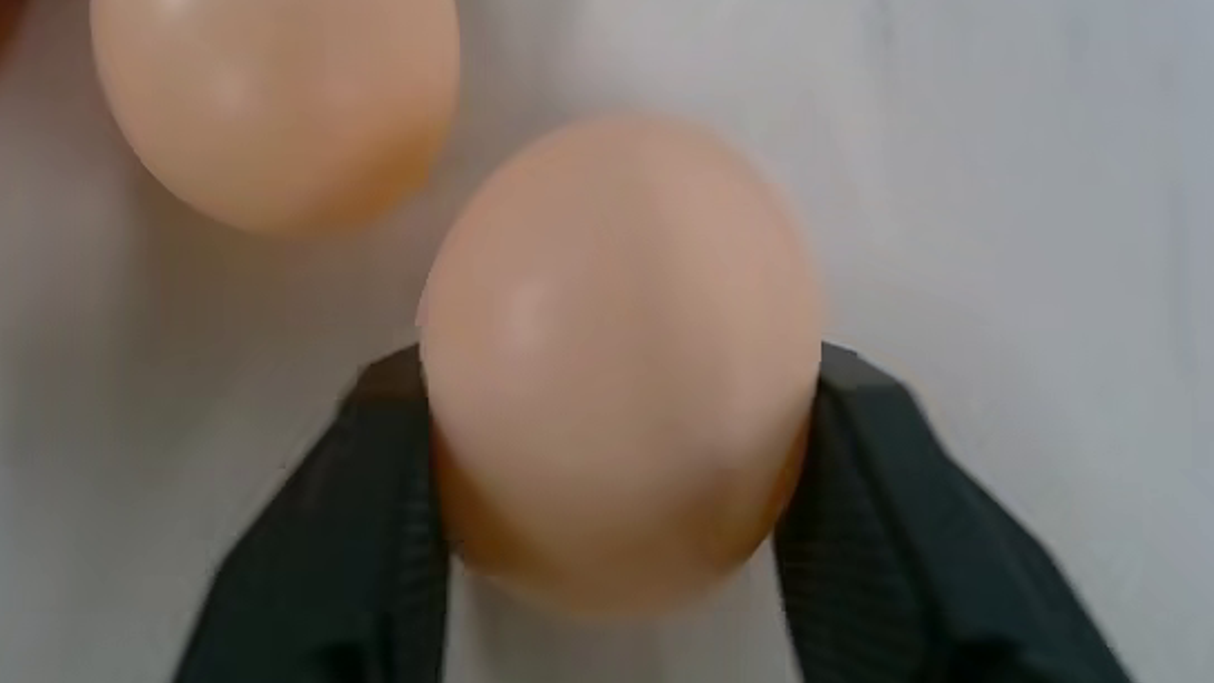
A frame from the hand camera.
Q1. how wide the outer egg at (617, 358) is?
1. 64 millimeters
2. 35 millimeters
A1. 2.

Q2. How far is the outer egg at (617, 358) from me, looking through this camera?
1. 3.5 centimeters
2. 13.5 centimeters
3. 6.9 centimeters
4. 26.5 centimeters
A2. 3.

